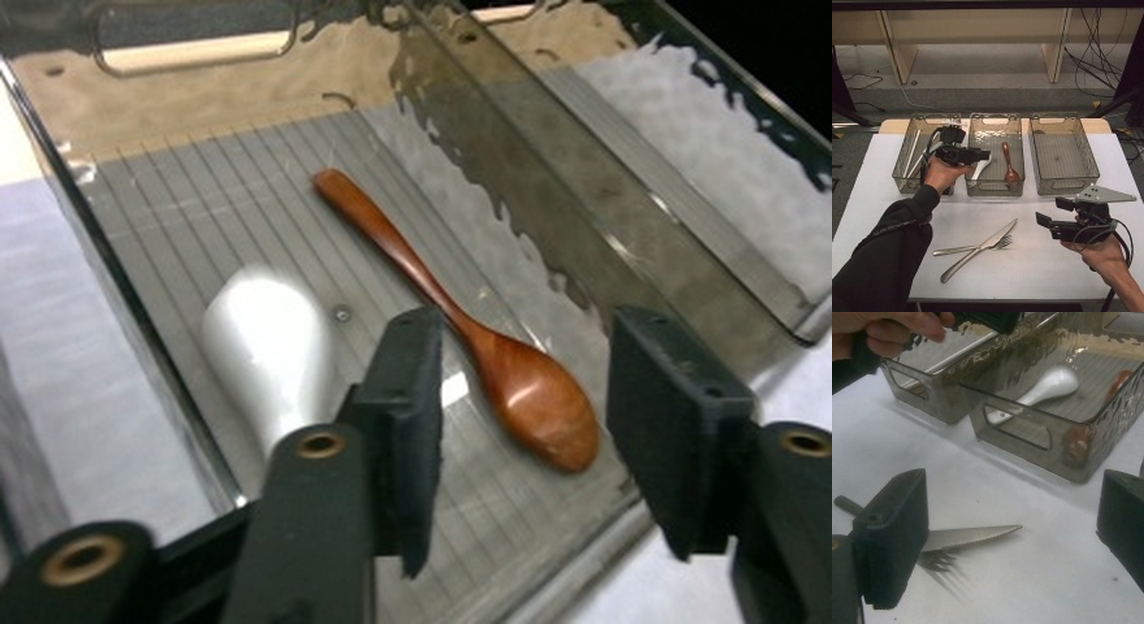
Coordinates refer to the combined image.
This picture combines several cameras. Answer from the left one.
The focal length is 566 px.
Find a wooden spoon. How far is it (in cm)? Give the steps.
Position in the image: (476, 341)
Edges: (313, 178), (594, 459)
Apparent size = √((594 − 313)² + (459 − 178)²) = 397 px
Physical size ≈ 18.2 cm
Depth = focal length × physical size ÷ apparent size = 566 × 18.2 ÷ 397 = 25.9 cm
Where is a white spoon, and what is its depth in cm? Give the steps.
Position in the image: (269, 352)
Edges: (222, 382), (328, 321)
Apparent size = √((328 − 222)² + (382 − 321)²) = 122 px
Physical size ≈ 4.5 cm
Depth = focal length × physical size ÷ apparent size = 566 × 4.5 ÷ 122 = 20.9 cm
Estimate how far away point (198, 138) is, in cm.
26.6
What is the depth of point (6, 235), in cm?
21.4
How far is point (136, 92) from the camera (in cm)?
24.1
